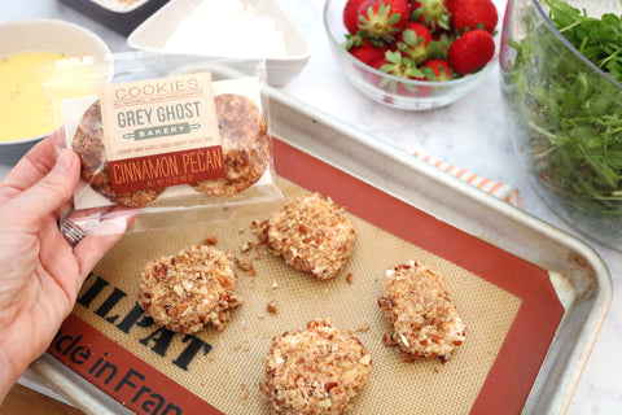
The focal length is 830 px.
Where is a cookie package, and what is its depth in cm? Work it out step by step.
Position in the image: (163, 140)
Edge pixels: (60, 145), (270, 135)
Apparent size = sqrt((270 - 60)**2 + (145 - 135)**2) = 210 px
Real size ~ 13.6 cm
Distance = focal length * real size / apparent size = 830 * 13.6 / 210 = 53.8 cm
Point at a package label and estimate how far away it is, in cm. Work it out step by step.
Position in the image: (161, 132)
Edge pixels: (104, 140), (217, 125)
Apparent size = sqrt((217 - 104)**2 + (140 - 125)**2) = 114 px
Real size ~ 7.2 cm
Distance = focal length * real size / apparent size = 830 * 7.2 / 114 = 52.4 cm
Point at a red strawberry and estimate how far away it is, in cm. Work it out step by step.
Position in the image: (471, 51)
Edge pixels: (451, 66), (491, 35)
Apparent size = sqrt((491 - 451)**2 + (66 - 35)**2) = 51 px
Real size ~ 3.6 cm
Distance = focal length * real size / apparent size = 830 * 3.6 / 51 = 58.6 cm
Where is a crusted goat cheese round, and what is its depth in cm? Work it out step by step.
Position in the image: (189, 289)
Edge pixels: (139, 297), (236, 282)
Apparent size = sqrt((236 - 139)**2 + (297 - 282)**2) = 98 px
Real size ~ 6.3 cm
Distance = focal length * real size / apparent size = 830 * 6.3 / 98 = 53.4 cm
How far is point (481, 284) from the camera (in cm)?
55.1
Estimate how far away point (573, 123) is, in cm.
49.4
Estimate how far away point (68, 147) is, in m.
0.536
